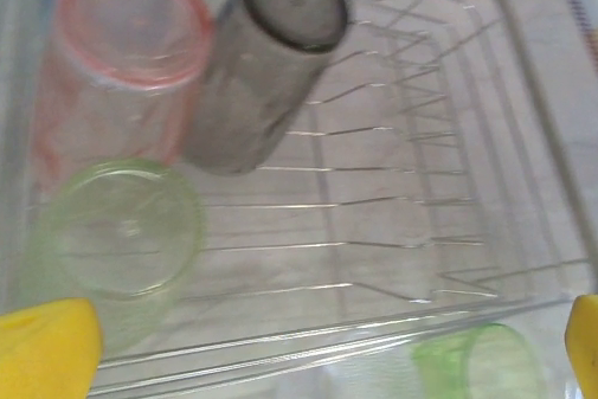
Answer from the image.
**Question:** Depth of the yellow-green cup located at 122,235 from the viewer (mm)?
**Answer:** The yellow-green cup located at 122,235 sits 175 millimeters from the camera.

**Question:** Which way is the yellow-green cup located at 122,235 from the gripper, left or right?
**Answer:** In this image, the yellow-green cup located at 122,235 sits on the gripper's left.

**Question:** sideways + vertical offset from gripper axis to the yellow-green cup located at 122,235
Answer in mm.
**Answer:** The in-plane displacement from the gripper axis to the yellow-green cup located at 122,235 amounts to 79 millimeters left and 34 millimeters down.

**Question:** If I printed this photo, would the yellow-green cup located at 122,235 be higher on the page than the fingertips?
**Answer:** Yes.

